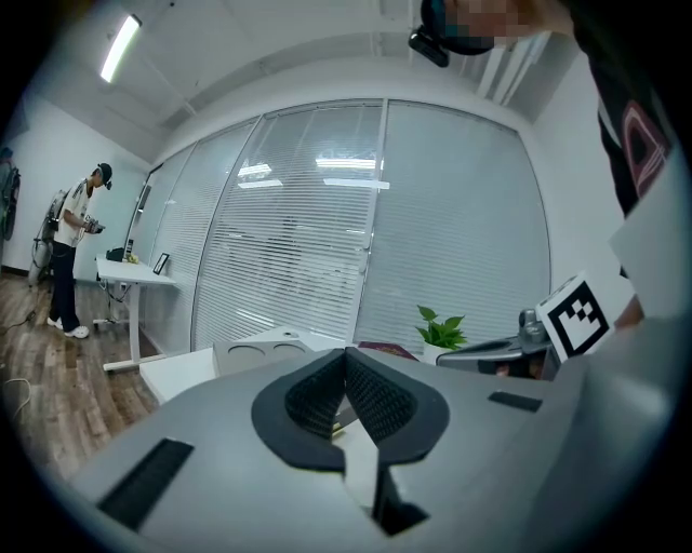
Q: What's the depth of the spot at [490, 208] in this frame?
A: It's about 65.9 centimeters away.
Q: Guess how far the spot at [238, 358] is from the lens.
A: Approximately 27.3 centimeters.
Q: Between the spot at [384, 170] and the spot at [234, 203], which is nearer the lens?
A: The closer one is the spot at [384, 170].
Q: Does the spot at [356, 342] sit beyond the 30 centimeters mark from the camera?
A: yes
Q: Please tell me the depth of the spot at [239, 304] as seen from the camera.
A: 83.5 centimeters from the camera.
Q: How far does the camera sit from the spot at [281, 240]?
A: The depth is 83.5 centimeters.
